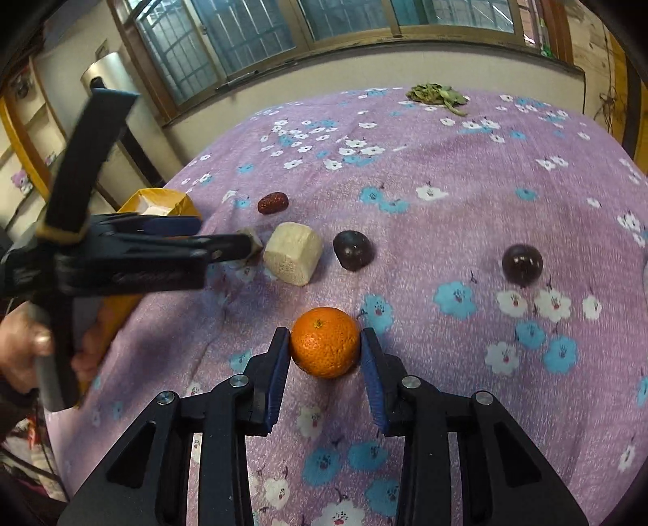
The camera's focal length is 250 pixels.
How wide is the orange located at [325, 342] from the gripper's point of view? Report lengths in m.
The real width of the orange located at [325, 342] is roughly 0.032 meters.
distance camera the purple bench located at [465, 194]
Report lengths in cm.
The camera is separated from the purple bench located at [465, 194] by 17.2 centimeters.
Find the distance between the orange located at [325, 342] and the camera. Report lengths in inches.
From the lens, the orange located at [325, 342] is about 4.1 inches away.
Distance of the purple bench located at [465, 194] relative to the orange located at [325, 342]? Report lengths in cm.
The segment joining the orange located at [325, 342] and the purple bench located at [465, 194] has a length of 16.3 centimeters.
